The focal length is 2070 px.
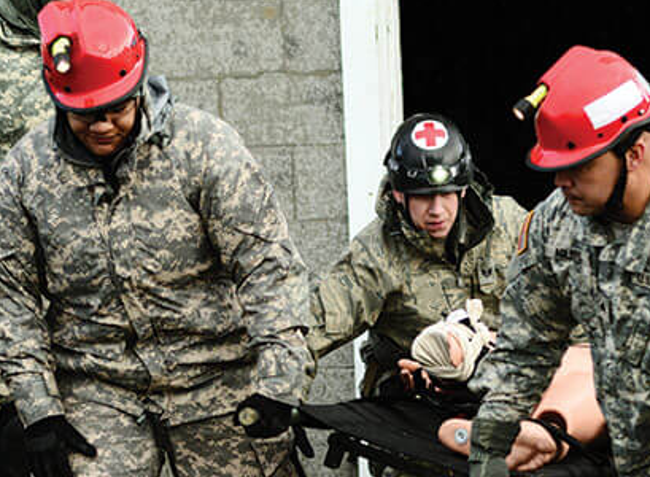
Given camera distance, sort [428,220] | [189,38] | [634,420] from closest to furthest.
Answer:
[634,420]
[428,220]
[189,38]

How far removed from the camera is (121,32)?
5499 mm

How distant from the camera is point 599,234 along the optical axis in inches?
197

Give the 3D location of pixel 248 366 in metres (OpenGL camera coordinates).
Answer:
(-0.22, -0.36, -5.85)

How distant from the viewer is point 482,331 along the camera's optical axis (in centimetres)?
662

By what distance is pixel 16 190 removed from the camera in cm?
573

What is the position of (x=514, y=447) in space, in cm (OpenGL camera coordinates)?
(48, -53, -527)

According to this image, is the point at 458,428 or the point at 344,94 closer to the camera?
the point at 458,428

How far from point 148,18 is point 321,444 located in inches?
70.8

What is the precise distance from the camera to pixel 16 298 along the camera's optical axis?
5.71m

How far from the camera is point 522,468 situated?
5.25 m

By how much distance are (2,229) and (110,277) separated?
1.08ft

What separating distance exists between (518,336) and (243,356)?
90cm

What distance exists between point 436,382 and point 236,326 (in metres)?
0.91

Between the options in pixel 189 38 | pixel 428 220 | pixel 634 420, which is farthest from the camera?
pixel 189 38

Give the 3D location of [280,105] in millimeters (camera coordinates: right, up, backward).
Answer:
(-172, 512, -8067)

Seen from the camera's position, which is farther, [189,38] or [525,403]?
[189,38]

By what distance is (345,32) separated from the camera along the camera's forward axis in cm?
795

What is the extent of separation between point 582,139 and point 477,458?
3.13ft

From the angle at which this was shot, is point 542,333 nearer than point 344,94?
Yes

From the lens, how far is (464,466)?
19.0 ft

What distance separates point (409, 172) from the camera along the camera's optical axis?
677cm

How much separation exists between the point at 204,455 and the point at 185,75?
106 inches
